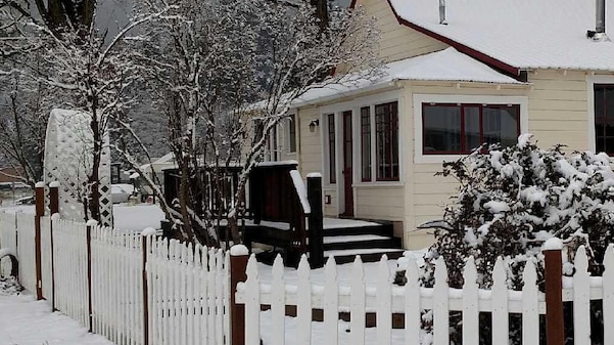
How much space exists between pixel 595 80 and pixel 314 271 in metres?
6.29

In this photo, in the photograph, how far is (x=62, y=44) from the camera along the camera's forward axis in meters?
14.8

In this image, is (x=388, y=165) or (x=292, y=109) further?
(x=292, y=109)

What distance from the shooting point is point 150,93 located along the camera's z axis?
1551 cm

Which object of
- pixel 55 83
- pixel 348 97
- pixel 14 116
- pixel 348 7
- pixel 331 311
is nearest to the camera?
pixel 331 311

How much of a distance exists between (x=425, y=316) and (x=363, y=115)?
8757 millimetres

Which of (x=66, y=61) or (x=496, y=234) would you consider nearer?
(x=496, y=234)

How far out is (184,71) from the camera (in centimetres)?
1210

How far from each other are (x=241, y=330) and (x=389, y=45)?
13.7 metres

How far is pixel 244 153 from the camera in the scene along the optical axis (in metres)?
16.1

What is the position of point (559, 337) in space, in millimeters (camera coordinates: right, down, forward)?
(1343, 880, 4740)

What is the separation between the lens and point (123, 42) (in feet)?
52.2

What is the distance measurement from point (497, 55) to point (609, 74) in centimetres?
233

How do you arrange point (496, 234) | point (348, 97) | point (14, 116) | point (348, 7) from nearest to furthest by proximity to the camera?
point (496, 234) → point (348, 97) → point (348, 7) → point (14, 116)

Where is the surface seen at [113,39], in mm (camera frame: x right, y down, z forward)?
(-3093, -2156, 14957)

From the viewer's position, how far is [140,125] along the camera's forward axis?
36.2m

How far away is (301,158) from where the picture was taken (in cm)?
1980

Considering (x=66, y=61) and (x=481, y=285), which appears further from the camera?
(x=66, y=61)

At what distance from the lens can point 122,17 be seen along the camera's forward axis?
18.8 metres

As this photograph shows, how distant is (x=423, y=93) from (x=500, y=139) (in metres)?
1.64

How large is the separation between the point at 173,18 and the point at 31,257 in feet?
13.5

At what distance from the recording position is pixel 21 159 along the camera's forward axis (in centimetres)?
2564

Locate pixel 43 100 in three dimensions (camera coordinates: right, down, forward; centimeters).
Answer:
(-714, -198, 2562)
